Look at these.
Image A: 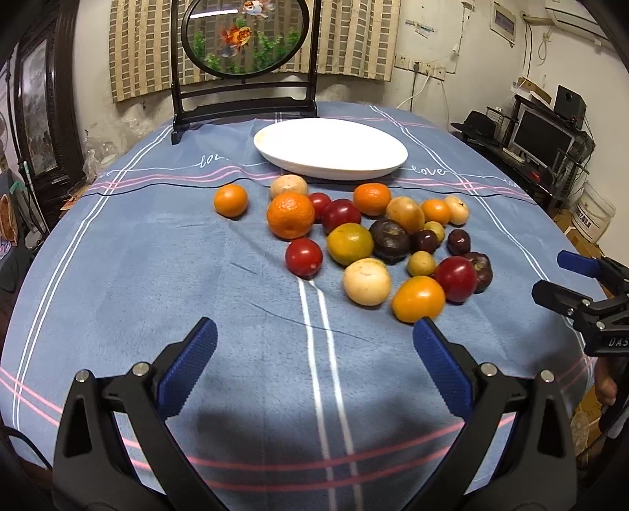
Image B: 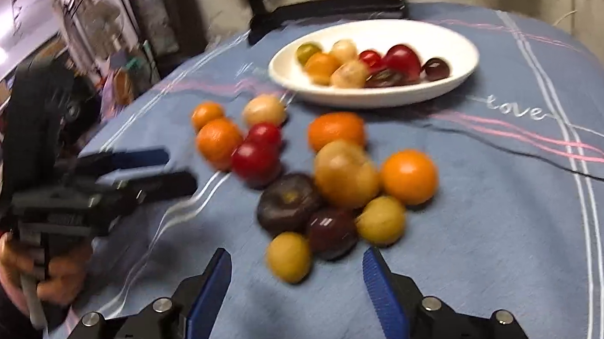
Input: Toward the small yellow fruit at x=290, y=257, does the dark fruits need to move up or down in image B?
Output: down
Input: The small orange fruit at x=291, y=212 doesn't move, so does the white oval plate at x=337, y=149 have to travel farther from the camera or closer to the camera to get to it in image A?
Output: closer
